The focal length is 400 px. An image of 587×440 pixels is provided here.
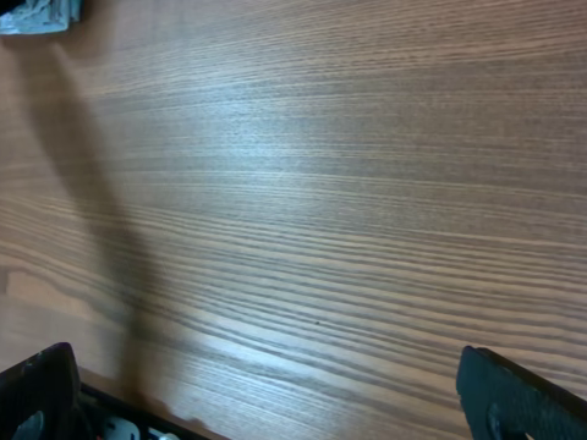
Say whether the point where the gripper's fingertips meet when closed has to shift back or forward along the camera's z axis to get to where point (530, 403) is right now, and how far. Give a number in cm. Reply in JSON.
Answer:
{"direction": "back", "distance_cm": 2.2}

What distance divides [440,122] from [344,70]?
0.283 feet

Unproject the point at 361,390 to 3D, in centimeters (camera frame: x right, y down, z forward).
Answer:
(5.4, 13.8, 32.2)

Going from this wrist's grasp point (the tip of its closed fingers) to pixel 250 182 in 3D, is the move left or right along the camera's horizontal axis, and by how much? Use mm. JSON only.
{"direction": "left", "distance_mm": 35}

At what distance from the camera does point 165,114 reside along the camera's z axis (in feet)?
1.316

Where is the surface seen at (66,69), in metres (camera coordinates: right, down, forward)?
(-0.279, -0.186, 0.472)

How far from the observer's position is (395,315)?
307 millimetres

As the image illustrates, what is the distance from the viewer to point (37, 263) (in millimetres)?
520

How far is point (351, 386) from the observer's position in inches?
12.81

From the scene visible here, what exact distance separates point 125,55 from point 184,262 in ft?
0.775

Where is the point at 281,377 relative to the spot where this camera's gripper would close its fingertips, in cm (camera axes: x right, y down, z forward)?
(-0.6, 10.6, 26.0)

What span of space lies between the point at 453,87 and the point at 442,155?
0.156ft

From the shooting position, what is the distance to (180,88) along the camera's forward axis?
1.283 ft

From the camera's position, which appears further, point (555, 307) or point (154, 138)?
point (154, 138)

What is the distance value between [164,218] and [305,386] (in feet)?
0.709

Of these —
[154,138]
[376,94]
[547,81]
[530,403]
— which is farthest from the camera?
[154,138]

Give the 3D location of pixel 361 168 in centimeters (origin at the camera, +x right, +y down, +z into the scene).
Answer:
(5.3, -4.1, 31.2)

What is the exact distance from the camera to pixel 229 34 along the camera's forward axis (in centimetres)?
36.2

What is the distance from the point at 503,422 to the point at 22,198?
613mm

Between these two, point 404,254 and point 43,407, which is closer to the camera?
point 43,407

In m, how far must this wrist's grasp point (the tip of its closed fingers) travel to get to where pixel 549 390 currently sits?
0.055

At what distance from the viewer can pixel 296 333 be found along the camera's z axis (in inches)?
13.61

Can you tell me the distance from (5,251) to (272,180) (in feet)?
1.501

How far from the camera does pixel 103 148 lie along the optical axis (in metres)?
0.448

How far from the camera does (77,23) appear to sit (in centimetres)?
45.9

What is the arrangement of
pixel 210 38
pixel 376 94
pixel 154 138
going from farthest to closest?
pixel 154 138 > pixel 210 38 > pixel 376 94

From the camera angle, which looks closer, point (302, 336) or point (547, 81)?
point (547, 81)
